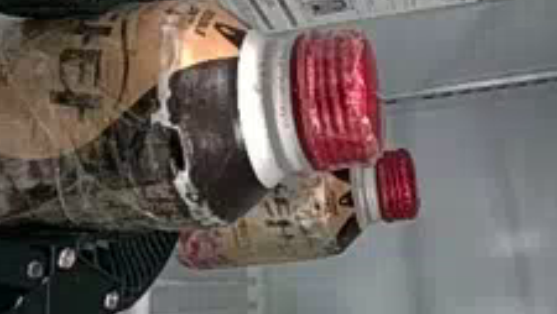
### Quick one: depth of pixel x=370, y=196? Reply in plain English.
The camera sees pixel x=370, y=196 at a depth of 26.7 cm.

### What's the camera depth reading for pixel x=466, y=6? Reply in plain English.
The distance between the lens and pixel x=466, y=6 is 27.8 cm.

### Please tell me the depth of pixel x=95, y=23 as seen from the camera. Reply in plain English.
In this image, the depth of pixel x=95, y=23 is roughly 13.9 cm.

### Tell me how far into the scene pixel x=122, y=216 sits, measured from the camera. Reply in plain English.
Measured from the camera, pixel x=122, y=216 is 13.5 cm away.

